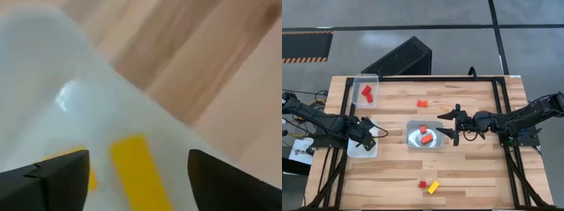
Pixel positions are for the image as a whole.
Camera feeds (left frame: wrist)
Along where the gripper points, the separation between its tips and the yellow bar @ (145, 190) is 5.5 cm.
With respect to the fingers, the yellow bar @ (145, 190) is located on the right.
